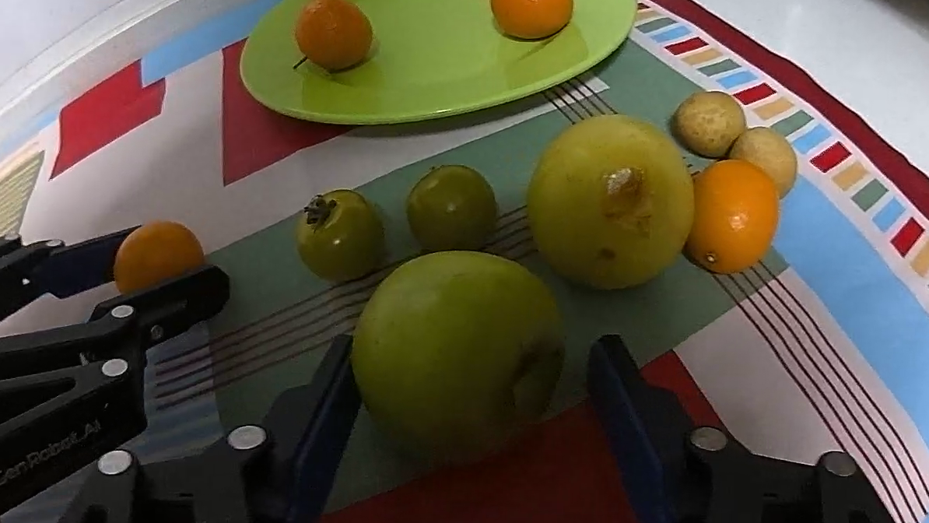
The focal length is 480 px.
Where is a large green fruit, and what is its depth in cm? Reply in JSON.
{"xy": [459, 341], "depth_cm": 9.0}
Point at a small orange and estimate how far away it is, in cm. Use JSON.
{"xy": [532, 1], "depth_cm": 21.1}
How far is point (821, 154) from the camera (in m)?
0.17
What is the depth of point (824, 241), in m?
0.14
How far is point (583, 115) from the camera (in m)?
0.20
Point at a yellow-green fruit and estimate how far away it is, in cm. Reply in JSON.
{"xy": [610, 197], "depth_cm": 11.1}
